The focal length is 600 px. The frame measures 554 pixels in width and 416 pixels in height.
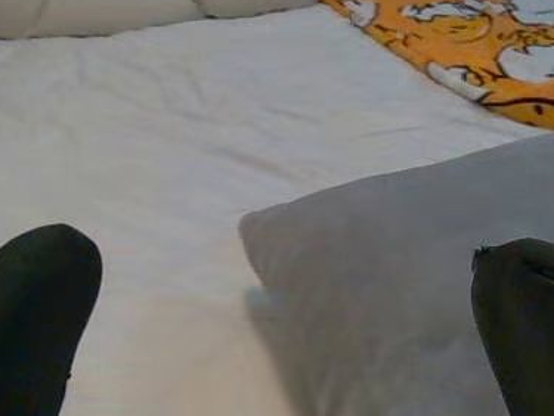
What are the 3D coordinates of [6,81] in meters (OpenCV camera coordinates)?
(-0.379, -0.177, 0.823)

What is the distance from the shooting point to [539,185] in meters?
0.278

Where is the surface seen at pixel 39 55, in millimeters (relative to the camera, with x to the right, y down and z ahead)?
(-370, -238, 918)

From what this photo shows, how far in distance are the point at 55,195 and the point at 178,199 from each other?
12.1cm

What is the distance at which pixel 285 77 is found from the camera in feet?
2.699

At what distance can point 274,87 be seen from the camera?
2.602ft

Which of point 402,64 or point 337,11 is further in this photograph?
point 337,11

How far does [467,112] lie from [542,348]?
0.670m

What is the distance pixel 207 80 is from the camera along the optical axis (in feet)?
2.676

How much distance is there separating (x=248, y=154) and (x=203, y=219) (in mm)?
130

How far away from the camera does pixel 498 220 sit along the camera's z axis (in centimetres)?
25.6

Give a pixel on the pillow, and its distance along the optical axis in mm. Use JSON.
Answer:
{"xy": [497, 289], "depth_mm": 95}

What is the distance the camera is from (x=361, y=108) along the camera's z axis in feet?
2.408

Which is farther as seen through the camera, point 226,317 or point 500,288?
point 226,317

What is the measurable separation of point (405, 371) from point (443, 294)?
0.033 metres

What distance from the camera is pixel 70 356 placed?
89 millimetres

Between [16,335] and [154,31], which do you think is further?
[154,31]

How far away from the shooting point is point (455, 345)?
0.696 ft
